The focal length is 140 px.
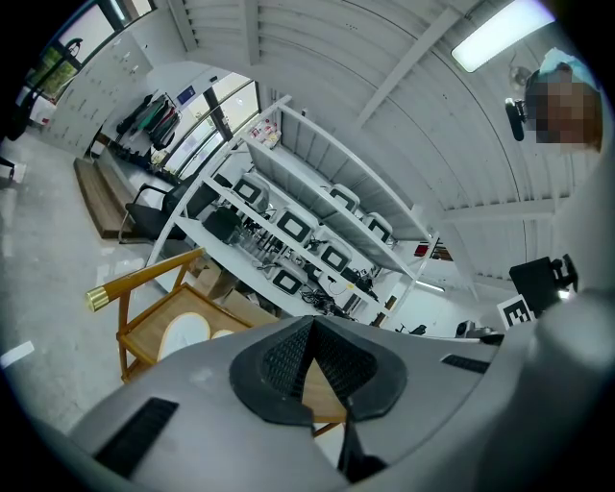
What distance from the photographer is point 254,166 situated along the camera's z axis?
4.679 ft

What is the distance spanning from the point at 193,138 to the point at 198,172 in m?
1.313

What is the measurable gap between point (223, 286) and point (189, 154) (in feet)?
16.470

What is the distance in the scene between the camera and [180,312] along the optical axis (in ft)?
0.994

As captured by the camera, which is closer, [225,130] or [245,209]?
[245,209]

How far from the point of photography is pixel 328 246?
1215mm

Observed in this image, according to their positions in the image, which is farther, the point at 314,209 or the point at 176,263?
the point at 314,209

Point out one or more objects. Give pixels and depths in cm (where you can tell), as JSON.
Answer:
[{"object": "table", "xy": [156, 330]}, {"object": "slippers", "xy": [184, 332], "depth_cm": 26.7}]

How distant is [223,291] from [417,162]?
8.951ft

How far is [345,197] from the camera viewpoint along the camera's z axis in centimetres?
119.0

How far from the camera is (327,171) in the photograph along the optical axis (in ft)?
4.844

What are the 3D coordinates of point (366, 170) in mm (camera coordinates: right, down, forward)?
(451, -610, 1057)

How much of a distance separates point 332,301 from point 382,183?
119.7 centimetres

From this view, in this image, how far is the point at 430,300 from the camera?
150.53 inches

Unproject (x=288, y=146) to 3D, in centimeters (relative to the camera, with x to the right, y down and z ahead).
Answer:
(-24.5, -112.5, 144.8)

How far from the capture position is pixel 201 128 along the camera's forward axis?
120.82 inches

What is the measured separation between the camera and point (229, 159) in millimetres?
5279

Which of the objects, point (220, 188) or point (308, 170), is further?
point (308, 170)
